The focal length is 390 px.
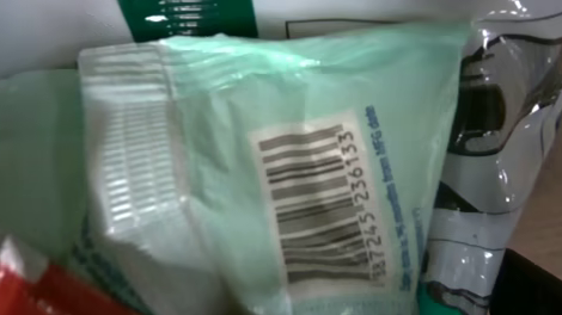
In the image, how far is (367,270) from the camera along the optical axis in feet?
0.18

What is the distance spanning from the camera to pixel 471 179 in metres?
0.06

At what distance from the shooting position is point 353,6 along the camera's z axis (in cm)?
5.4

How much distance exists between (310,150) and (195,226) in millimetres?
18

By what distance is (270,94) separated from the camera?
53mm

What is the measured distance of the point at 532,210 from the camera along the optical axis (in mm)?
104

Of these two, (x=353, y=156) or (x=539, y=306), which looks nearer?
(x=353, y=156)

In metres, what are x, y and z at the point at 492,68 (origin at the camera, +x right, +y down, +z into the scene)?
(0.032, -0.013, 0.056)

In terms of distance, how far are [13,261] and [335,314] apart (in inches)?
1.63

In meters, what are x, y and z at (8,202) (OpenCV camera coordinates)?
(-0.037, 0.006, 0.055)

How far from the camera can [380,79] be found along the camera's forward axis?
0.168 ft

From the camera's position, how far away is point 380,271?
0.186 ft

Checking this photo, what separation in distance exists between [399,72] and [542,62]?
0.081 feet

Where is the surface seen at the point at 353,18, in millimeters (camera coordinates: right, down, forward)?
(10, -20, 55)

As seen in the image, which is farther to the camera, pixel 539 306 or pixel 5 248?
pixel 539 306

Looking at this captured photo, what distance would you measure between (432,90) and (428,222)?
2.0cm

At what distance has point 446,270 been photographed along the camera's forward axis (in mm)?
66

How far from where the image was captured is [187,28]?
0.06m

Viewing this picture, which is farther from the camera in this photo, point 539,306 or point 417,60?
point 539,306

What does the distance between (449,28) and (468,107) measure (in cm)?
1.3
